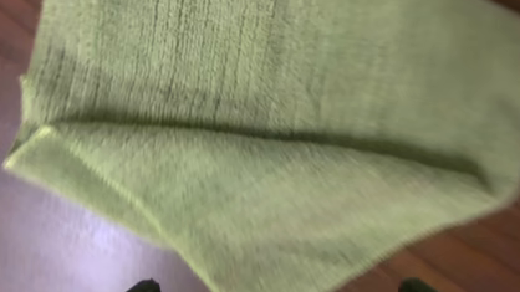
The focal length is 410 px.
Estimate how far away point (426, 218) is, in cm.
25.3
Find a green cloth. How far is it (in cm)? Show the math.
Pixel: (294, 106)
Opposite edges: (32, 61), (516, 194)
Span in pixels = sqrt((516 - 32)**2 + (194 - 61)**2) = 502 px
Real span ~ 30.8 cm
Depth = focal length * real span / span in pixels = 410 * 30.8 / 502 = 25.2 cm
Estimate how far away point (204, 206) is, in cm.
26.0
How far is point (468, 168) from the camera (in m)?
0.246
